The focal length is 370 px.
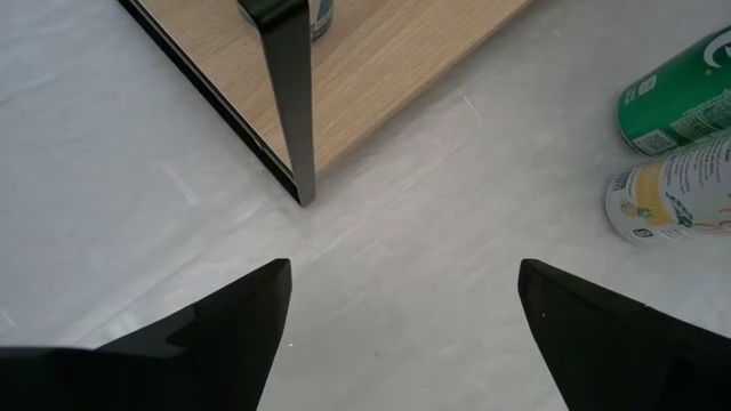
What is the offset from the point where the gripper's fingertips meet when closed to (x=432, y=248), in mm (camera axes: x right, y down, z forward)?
(32, 7, 135)

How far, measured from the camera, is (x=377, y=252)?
239mm

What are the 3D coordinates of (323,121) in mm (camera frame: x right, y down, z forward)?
(-24, -48, 201)

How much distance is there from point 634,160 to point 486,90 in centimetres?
13.0

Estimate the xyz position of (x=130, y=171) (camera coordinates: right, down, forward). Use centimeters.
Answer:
(-14.6, -2.3, 22.5)

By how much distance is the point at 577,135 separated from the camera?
0.916 ft

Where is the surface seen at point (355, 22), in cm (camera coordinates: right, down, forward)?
(-0.8, -11.0, 21.7)

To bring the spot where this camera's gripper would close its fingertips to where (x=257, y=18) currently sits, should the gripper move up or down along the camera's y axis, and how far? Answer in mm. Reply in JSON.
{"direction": "up", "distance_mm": 51}

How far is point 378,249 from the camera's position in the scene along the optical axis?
0.239 m

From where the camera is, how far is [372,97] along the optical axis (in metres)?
0.208

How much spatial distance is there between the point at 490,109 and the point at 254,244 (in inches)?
7.55

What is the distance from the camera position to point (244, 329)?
7.7 centimetres

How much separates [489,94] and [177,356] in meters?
0.270

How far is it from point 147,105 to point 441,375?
252 millimetres

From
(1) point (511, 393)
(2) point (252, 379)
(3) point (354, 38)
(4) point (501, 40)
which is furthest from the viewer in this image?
(4) point (501, 40)

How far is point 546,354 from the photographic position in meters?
0.092

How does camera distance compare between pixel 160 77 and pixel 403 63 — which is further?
pixel 160 77

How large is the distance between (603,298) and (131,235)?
237 millimetres

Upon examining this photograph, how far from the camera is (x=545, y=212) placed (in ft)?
0.862

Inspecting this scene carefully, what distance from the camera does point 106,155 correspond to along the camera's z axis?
0.735 feet

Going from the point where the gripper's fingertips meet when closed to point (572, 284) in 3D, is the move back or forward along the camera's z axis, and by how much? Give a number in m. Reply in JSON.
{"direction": "back", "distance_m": 0.025}

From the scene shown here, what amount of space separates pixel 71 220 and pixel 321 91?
0.542ft

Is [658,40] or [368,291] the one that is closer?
[368,291]

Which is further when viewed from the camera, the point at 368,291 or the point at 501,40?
the point at 501,40

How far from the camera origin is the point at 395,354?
0.753 feet

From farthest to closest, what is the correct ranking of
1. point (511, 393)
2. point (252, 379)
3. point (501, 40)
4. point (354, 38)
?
point (501, 40) → point (511, 393) → point (354, 38) → point (252, 379)

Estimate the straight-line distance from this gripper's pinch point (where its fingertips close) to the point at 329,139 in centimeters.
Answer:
11.1
